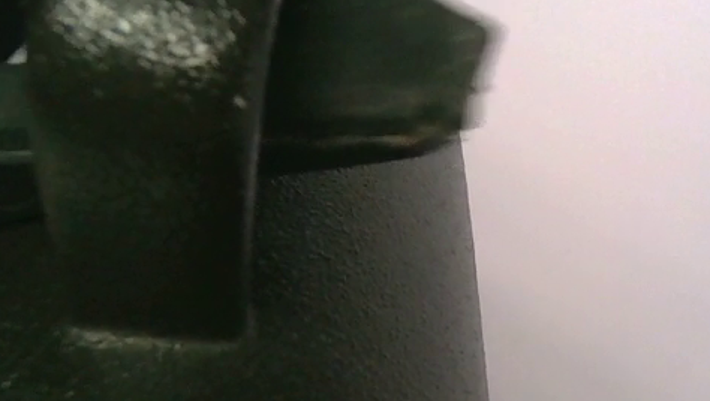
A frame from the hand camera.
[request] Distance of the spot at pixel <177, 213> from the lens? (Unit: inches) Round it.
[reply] 2 in
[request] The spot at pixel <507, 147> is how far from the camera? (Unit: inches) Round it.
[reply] 17 in
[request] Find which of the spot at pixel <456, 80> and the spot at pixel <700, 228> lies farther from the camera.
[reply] the spot at pixel <700, 228>
